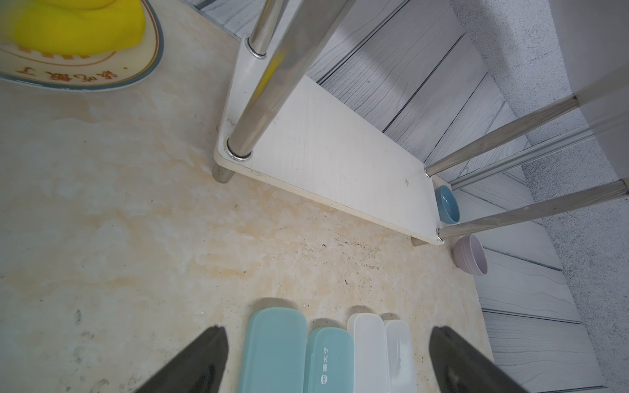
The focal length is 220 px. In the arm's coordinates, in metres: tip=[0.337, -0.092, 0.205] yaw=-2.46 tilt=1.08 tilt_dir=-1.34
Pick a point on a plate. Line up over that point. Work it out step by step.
Plate: pixel (110, 70)
Spot straight below the gripper: (205, 327)
Error right in the picture ≈ -0.146 m
Error up in the picture ≈ 0.229 m
Picture right, in the arm's axes = (cos(yaw), sin(yaw)) = (cos(-2.46), sin(-2.46)) = (-0.777, -0.630)
Picture up, in the arm's axes = (-sin(yaw), cos(yaw)) = (0.630, -0.777)
Move = error right × picture right + error up × picture up = -0.146 × (-0.777, -0.630) + 0.229 × (0.630, -0.777) = (0.258, -0.086) m
Target = tip + move = (0.337, -0.092) + (0.258, -0.086) = (0.595, -0.178) m
Length of the move = √(0.258² + (-0.086)²) = 0.272 m
Lined up before the move (within 0.02 m)? 0.272 ≥ 0.02, so no
